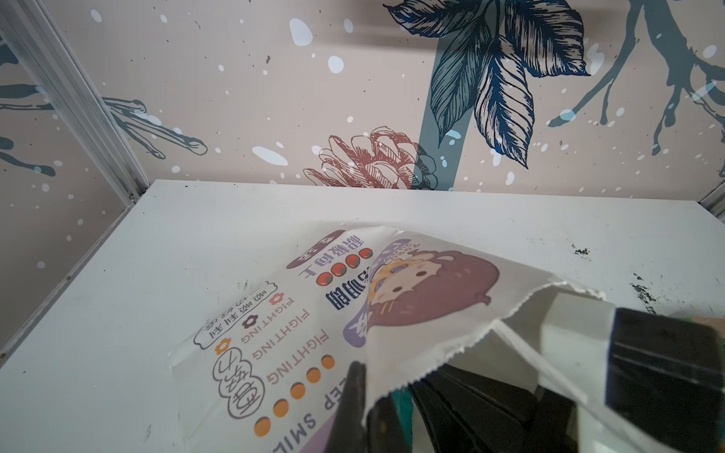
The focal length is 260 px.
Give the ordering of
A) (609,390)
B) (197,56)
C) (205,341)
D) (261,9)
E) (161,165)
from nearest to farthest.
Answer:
(609,390) < (205,341) < (261,9) < (197,56) < (161,165)

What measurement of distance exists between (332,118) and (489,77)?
262mm

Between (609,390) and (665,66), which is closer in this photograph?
(609,390)

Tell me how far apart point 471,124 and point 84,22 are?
594mm

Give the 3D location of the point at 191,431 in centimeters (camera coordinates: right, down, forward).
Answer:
(-16.9, 18.9, 26.3)

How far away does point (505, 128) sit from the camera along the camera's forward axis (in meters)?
0.475

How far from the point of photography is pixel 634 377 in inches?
3.21

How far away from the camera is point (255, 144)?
1.596ft

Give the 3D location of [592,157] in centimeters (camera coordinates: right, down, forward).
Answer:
(44.9, -12.6, 51.3)

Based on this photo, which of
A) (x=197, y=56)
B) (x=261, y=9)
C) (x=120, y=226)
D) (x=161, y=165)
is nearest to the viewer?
(x=261, y=9)

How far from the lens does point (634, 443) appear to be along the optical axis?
83 mm

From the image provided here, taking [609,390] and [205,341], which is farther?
[205,341]

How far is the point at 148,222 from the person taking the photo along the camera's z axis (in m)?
0.442

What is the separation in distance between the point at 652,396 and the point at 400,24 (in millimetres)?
432

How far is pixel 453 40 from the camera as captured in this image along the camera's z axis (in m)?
0.386

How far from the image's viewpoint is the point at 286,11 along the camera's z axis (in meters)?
0.360

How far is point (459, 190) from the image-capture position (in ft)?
1.831

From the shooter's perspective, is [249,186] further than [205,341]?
Yes

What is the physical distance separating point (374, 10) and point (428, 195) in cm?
29.9

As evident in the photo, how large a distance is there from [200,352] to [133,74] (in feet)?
1.330

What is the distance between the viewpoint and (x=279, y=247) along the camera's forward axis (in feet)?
1.382

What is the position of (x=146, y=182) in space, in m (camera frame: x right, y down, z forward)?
(-0.431, -0.083, 0.528)

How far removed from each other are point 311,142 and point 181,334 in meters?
0.338
